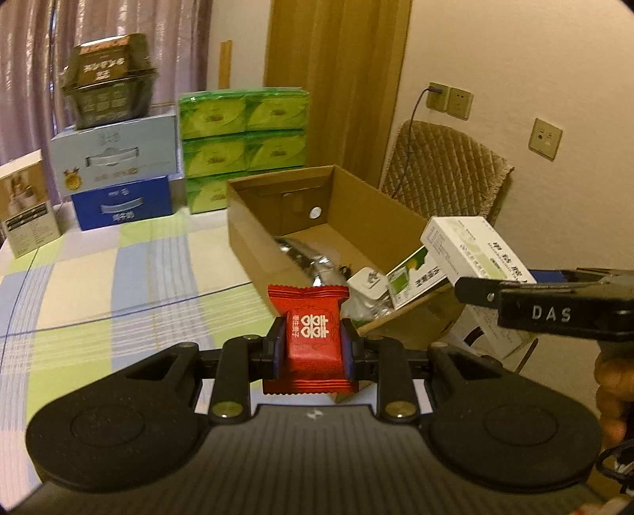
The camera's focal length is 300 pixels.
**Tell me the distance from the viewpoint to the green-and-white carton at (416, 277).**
0.362 m

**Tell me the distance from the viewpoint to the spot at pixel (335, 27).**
0.682 m

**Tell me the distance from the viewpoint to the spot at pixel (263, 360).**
0.100 m

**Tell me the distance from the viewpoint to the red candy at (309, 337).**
0.137 m

